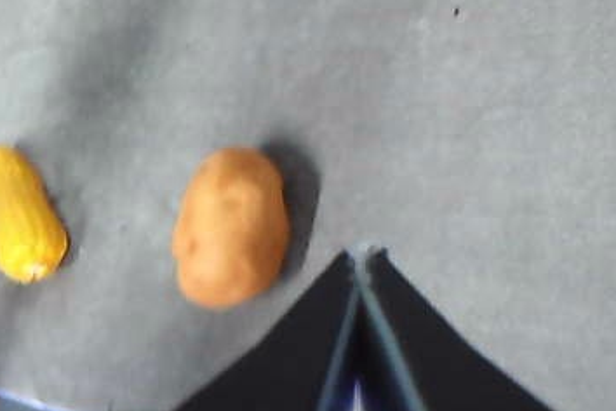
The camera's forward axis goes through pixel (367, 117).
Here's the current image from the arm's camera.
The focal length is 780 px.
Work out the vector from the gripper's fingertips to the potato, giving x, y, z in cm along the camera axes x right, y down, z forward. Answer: -7.5, 3.4, 29.3
